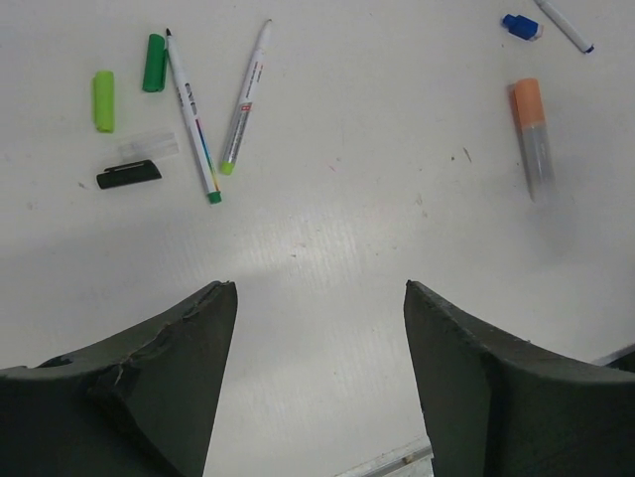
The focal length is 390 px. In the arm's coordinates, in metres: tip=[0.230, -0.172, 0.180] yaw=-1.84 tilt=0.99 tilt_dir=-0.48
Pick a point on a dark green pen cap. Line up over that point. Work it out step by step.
Dark green pen cap: at (157, 54)
Where the gripper would land: (258, 280)
Offset right in the picture ≈ -0.079 m
Offset up in the picture ≈ 0.165 m
Picture right, in the arm's axes = (cos(yaw), sin(yaw)) = (cos(-1.84), sin(-1.84)) = (-0.266, -0.964)
Picture up, in the arm's axes = (-sin(yaw), cos(yaw)) = (0.964, -0.266)
Move = offset right × picture right + offset up × picture up = -0.079 × (-0.266, -0.964) + 0.165 × (0.964, -0.266) = (0.180, 0.032) m
New position = tip + move = (0.230, -0.172) + (0.180, 0.032) = (0.410, -0.140) m
Length of the move = √(0.180² + 0.032²) = 0.183 m
Already lined up (within 0.02 m)? 0.183 ≥ 0.02, so no
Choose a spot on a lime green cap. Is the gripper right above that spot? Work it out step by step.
Lime green cap: at (228, 166)
Where the gripper would land: (258, 280)
Offset right in the picture ≈ -0.025 m
Offset up in the picture ≈ 0.087 m
Picture right, in the arm's axes = (cos(yaw), sin(yaw)) = (cos(-1.84), sin(-1.84)) = (-0.266, -0.964)
Picture up, in the arm's axes = (-sin(yaw), cos(yaw)) = (0.964, -0.266)
Move = offset right × picture right + offset up × picture up = -0.025 × (-0.266, -0.964) + 0.087 × (0.964, -0.266) = (0.091, 0.001) m
New position = tip + move = (0.230, -0.172) + (0.091, 0.001) = (0.321, -0.171) m
Length of the move = √(0.091² + 0.001²) = 0.091 m
Lined up (within 0.02 m)? 0.091 ≥ 0.02, so no
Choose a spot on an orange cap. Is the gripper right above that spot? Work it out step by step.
Orange cap: at (530, 108)
Where the gripper would land: (258, 280)
Offset right in the picture ≈ 0.247 m
Offset up in the picture ≈ 0.160 m
Picture right, in the arm's axes = (cos(yaw), sin(yaw)) = (cos(-1.84), sin(-1.84)) = (-0.266, -0.964)
Picture up, in the arm's axes = (-sin(yaw), cos(yaw)) = (0.964, -0.266)
Move = offset right × picture right + offset up × picture up = 0.247 × (-0.266, -0.964) + 0.160 × (0.964, -0.266) = (0.089, -0.281) m
New position = tip + move = (0.230, -0.172) + (0.089, -0.281) = (0.319, -0.453) m
Length of the move = √(0.089² + (-0.281)²) = 0.295 m
Lined up (within 0.02 m)? 0.295 ≥ 0.02, so no
